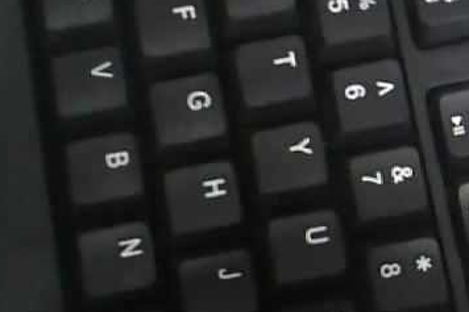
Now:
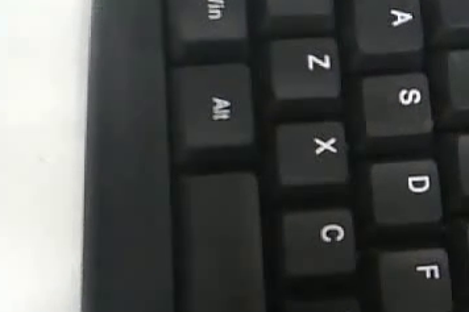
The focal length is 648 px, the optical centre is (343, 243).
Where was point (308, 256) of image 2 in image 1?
[67, 10]
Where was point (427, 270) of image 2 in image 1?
[183, 11]
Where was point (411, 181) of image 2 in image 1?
out of view
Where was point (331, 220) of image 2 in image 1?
out of view
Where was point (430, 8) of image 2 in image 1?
out of view
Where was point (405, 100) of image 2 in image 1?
out of view
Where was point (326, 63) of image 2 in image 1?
out of view
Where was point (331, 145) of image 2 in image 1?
out of view
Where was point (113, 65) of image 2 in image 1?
out of view
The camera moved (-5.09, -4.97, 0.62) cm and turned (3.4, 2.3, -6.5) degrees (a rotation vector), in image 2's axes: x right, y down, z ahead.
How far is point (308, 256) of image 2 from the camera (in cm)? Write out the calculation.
Match in image 1: (67, 10)
Lens distortion: small
Corrected for the turn = (67, 10) rotated by (-3.4, -2.3, 6.5) degrees = (68, 18)
Disparity in x = 68 - 308 = -240 px
Pixels from centre = 68 - 343 = -275 px
Depth = (focal length · move right - pixels from centre · move ahead) / disparity = (648 · (-5.09) - (-275) · 0.62) / (-240) = (-3298.32 - (-170.5)) / (-240) = -3127.82 / (-240) = 13.0 cm
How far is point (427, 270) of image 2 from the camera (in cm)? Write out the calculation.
Match in image 1: (183, 11)
Lens distortion: small
Corrected for the turn = (183, 11) rotated by (-3.4, -2.3, 6.5) degrees = (184, 34)
Disparity in x = 184 - 427 = -243 px
Pixels from centre = 184 - 343 = -159 px
Depth = (focal length · move right - pixels from centre · move ahead) / disparity = (648 · (-5.09) - (-159) · 0.62) / (-243) = (-3298.32 - (-98.58)) / (-243) = -3199.74 / (-243) = 13.2 cm
